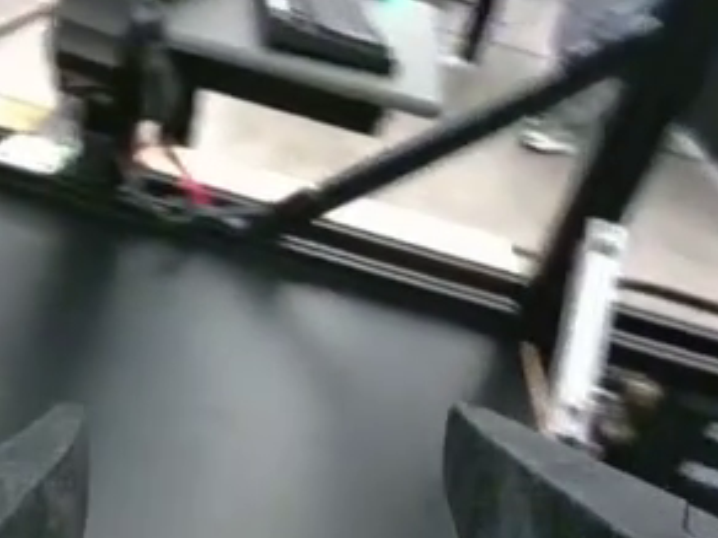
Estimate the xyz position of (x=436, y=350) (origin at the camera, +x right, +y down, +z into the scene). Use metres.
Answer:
(0.051, 0.058, 0.584)

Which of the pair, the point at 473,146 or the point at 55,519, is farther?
the point at 473,146

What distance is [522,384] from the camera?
580 millimetres

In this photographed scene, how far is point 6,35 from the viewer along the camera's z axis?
3.332 m

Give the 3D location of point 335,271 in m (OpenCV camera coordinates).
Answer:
(-0.021, 0.002, 0.635)

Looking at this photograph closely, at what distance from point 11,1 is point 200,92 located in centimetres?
344.3

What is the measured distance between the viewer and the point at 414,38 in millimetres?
1157

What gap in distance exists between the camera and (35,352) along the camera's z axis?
441 millimetres

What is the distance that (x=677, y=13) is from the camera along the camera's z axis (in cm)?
53.1

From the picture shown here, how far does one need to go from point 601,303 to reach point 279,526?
29.3 centimetres

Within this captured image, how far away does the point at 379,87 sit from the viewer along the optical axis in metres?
0.926

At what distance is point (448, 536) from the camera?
426mm

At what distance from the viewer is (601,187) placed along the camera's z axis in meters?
0.585

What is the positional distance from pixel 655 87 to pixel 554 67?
0.062 meters

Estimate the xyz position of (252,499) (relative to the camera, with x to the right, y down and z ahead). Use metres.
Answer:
(-0.055, 0.118, 0.402)

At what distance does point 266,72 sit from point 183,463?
594mm

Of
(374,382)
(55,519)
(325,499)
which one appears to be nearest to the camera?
(55,519)

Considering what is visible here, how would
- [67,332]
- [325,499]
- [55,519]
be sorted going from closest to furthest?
[55,519] < [325,499] < [67,332]

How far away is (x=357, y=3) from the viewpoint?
1.121 meters

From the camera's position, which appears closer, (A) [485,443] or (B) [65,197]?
(A) [485,443]

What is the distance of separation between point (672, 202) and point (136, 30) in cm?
378.5

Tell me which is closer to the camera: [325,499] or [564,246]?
[325,499]

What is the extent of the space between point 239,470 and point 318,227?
0.953 feet
